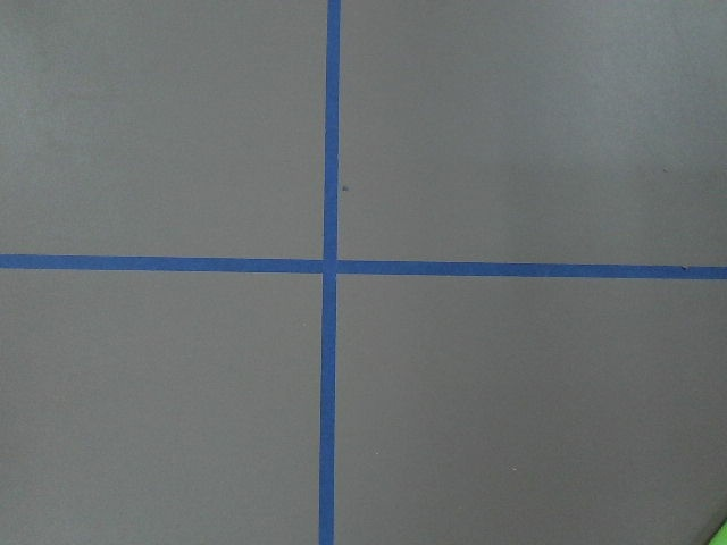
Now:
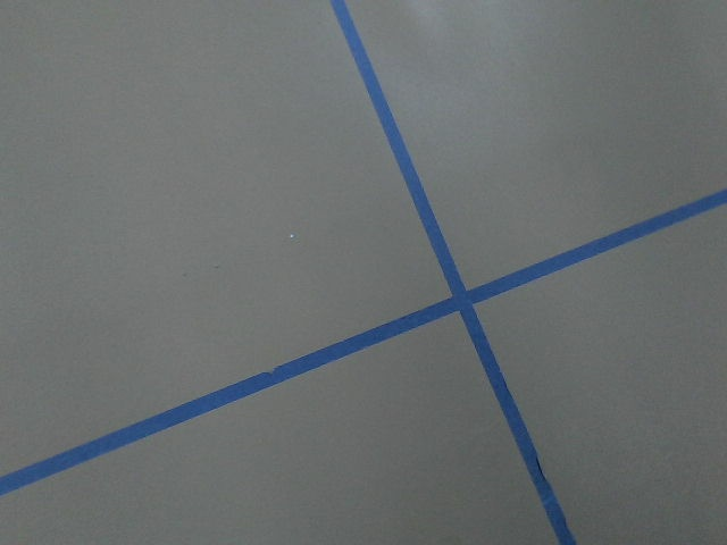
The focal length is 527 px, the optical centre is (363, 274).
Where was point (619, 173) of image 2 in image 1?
out of view
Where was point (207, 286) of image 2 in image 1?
[654, 182]
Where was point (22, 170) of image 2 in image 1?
[538, 39]
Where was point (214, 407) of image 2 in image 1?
[634, 276]
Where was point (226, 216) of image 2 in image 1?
[683, 134]
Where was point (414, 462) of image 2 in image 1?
out of view
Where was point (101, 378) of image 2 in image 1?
[557, 220]
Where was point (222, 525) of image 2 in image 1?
[616, 367]
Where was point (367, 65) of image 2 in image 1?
out of view
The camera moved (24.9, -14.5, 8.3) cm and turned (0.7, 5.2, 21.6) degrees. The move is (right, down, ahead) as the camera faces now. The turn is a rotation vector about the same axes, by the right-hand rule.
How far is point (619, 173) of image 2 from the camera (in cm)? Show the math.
Match in image 1: out of view, so can't triangulate
Estimated depth ≈ 38.4 cm
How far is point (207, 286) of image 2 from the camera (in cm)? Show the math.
Match in image 1: (654, 182)
Lens distortion: small
Without the rotation = (654, 182) rotated by (-0.7, -5.2, -21.6) degrees = (545, 104)
Parallax in x = 545 - 207 = 338 px
Pixels from centre = 545 - 363 = 182 px
Depth = (focal length × move right - pixels from centre × move ahead) / parallax = (527 × 24.9 - 182 × 8.3) / 338 = (13122.3 - 1510.6) / 338 = 11611.7 / 338 = 34.4 cm
